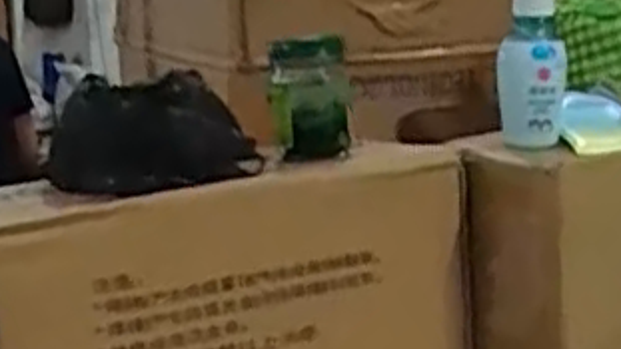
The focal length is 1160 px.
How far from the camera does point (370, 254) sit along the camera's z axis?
0.631 metres

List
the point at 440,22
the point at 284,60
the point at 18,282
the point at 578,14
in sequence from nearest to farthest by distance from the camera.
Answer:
the point at 18,282 → the point at 284,60 → the point at 578,14 → the point at 440,22

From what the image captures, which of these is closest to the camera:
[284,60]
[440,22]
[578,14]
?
[284,60]

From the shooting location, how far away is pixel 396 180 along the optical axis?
0.645 meters

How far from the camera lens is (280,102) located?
66.3 cm

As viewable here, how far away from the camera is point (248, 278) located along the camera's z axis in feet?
1.959

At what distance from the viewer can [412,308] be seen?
644mm

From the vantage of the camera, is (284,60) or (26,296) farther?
(284,60)

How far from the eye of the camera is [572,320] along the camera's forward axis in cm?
62.1

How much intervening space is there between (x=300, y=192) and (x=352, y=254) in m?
0.046

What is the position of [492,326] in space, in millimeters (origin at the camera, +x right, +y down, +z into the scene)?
(105, 88, 668)

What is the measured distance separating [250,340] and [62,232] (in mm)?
122

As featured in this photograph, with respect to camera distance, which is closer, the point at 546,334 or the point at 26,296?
the point at 26,296

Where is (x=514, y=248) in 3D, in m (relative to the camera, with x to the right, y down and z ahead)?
(0.114, 0.041, 0.642)

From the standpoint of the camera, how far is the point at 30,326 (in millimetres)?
535

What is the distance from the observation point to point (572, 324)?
2.037 feet

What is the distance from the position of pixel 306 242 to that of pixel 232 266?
0.145ft

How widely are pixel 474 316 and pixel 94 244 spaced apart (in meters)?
0.237

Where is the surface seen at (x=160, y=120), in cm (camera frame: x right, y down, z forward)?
(-7.5, -2.7, 58.8)

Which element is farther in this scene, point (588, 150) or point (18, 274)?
point (588, 150)

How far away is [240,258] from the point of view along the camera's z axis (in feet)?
1.945

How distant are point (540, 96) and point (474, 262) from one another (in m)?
0.103

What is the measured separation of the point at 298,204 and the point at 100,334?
121 mm
